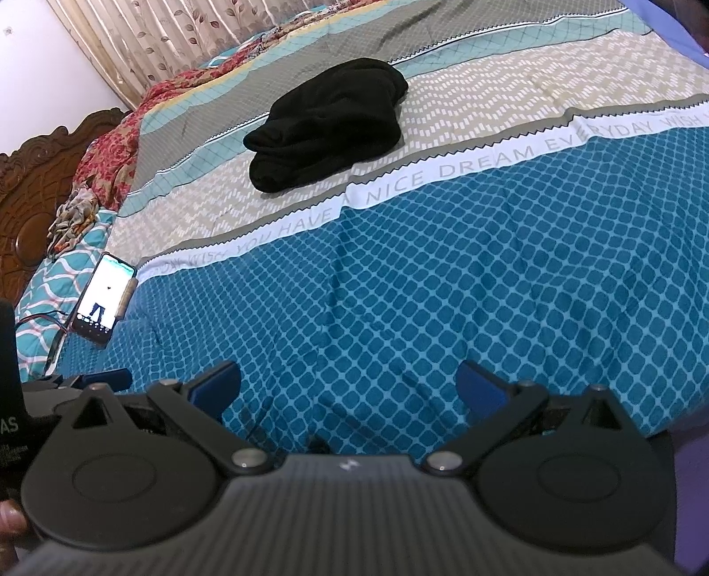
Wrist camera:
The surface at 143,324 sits 29 centimeters from the camera.
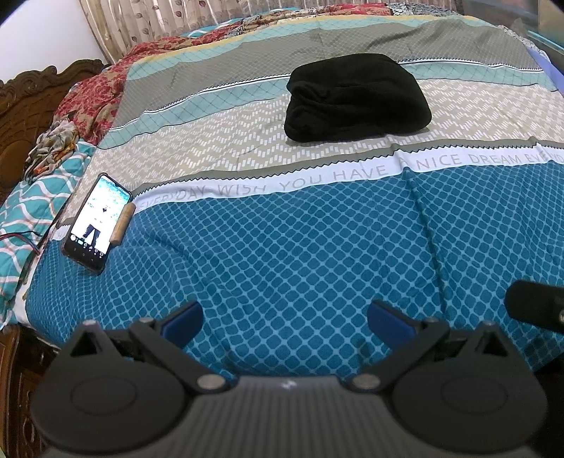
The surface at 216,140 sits 43 centimeters from the camera.
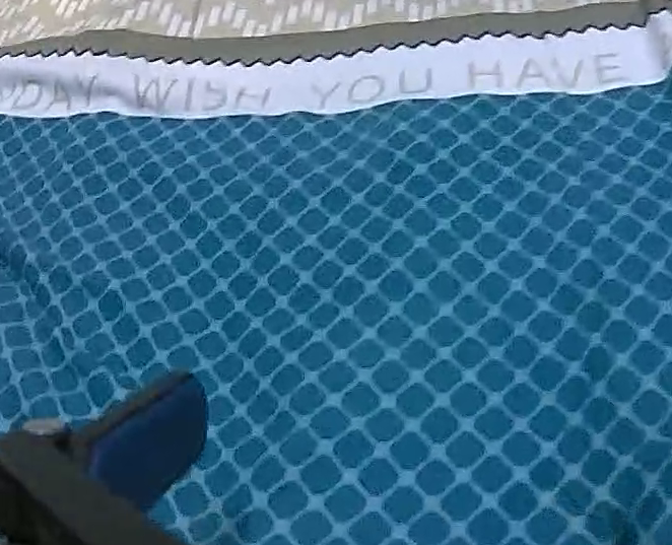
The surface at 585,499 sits 19 centimeters from the camera.
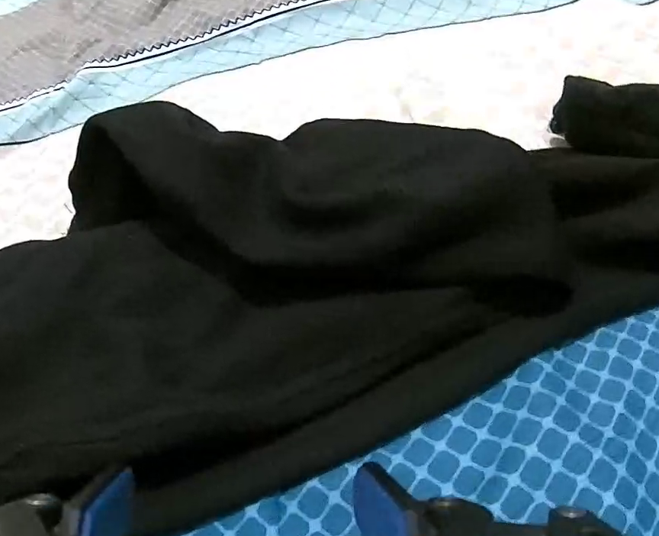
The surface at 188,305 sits 19 centimeters from the camera.
